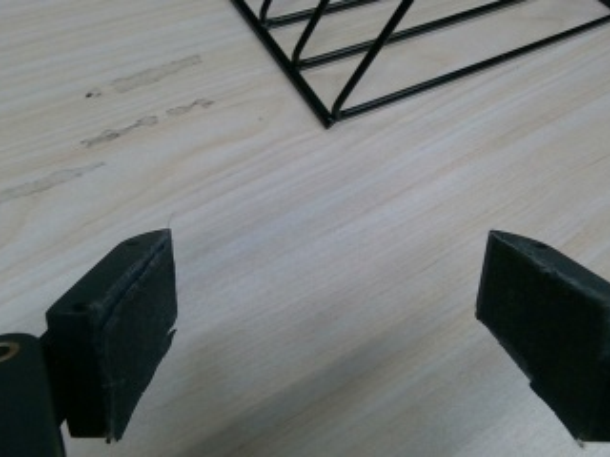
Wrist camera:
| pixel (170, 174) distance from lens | 15.3 centimeters |
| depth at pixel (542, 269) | 7.9 centimeters |
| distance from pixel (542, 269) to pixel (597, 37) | 20.7 centimeters |
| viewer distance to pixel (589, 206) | 16.5 centimeters |
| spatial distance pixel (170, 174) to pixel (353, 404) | 10.1 centimeters |
